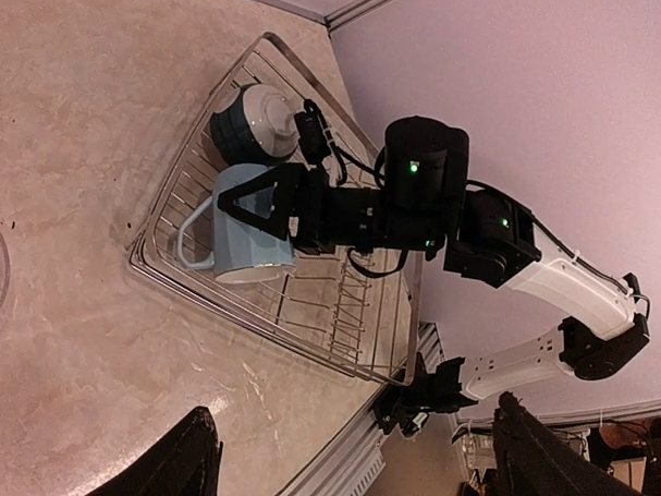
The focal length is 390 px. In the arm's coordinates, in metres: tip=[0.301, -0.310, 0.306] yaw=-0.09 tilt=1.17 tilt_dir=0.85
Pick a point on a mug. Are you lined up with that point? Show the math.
Mug: at (247, 255)
Going straight down, the gripper lands at: (72, 375)
Error right in the picture ≈ 0.118 m
Error up in the picture ≈ 0.122 m
Picture right, in the arm's axes = (cos(yaw), sin(yaw)) = (cos(-0.09), sin(-0.09)) = (0.996, -0.090)
Picture up, in the arm's axes = (-sin(yaw), cos(yaw)) = (0.090, 0.996)
Move = error right × picture right + error up × picture up = 0.118 × (0.996, -0.090) + 0.122 × (0.090, 0.996) = (0.129, 0.111) m
Target = tip + move = (0.301, -0.310) + (0.129, 0.111) = (0.430, -0.199) m
Distance to move = √(0.129² + 0.111²) = 0.170 m
Lined up (within 0.02 m)? 0.170 ≥ 0.02, so no
